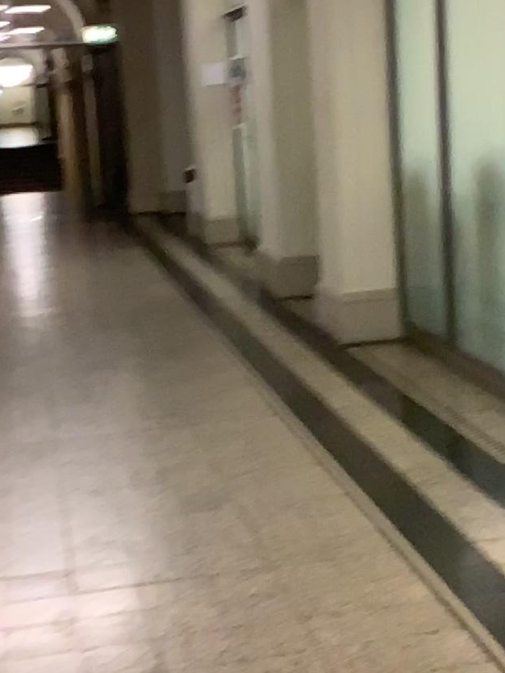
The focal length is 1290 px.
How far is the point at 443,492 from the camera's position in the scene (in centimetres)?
451

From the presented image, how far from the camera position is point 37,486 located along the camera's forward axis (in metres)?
4.83

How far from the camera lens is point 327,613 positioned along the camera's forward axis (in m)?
3.58

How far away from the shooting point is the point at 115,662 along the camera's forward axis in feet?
11.0
